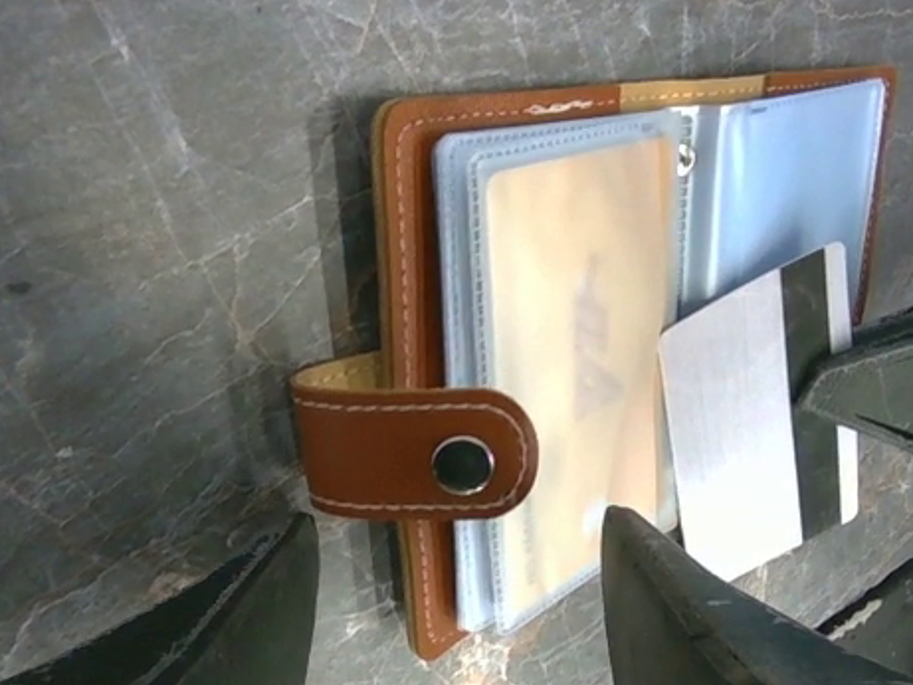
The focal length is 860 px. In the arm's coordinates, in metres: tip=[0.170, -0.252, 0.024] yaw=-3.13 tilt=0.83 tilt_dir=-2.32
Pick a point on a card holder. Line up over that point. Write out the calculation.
Card holder: pixel (379, 410)
Going straight down, the gripper lands at: (425, 514)
Error right in the picture ≈ -0.015 m
Error up in the picture ≈ 0.025 m
Picture right, in the arm's axes = (cos(yaw), sin(yaw)) = (cos(-3.13), sin(-3.13)) = (-1.000, -0.012)
Picture up, in the arm's axes = (-sin(yaw), cos(yaw)) = (0.012, -1.000)
Move = error right × picture right + error up × picture up = -0.015 × (-1.000, -0.012) + 0.025 × (0.012, -1.000) = (0.015, -0.025) m
Goal = tip + move = (0.170, -0.252) + (0.015, -0.025) = (0.185, -0.277) m
Distance to move = √(0.015² + (-0.025)²) = 0.029 m
Lined up before the move (within 0.02 m)? 0.029 ≥ 0.02, so no
